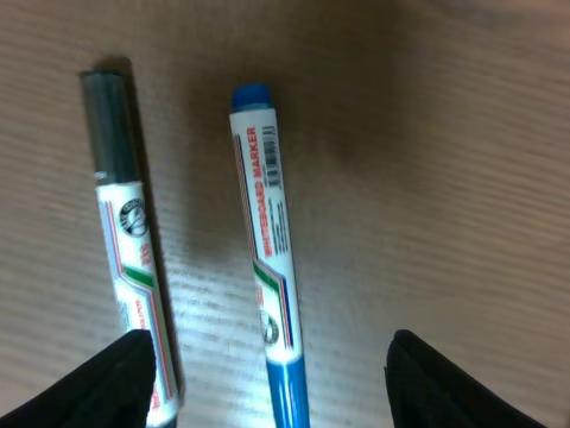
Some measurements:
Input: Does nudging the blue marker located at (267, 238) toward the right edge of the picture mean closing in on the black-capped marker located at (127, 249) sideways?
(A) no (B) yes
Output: A
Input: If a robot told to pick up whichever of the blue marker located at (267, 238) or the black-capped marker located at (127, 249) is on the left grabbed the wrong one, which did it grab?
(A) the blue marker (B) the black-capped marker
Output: A
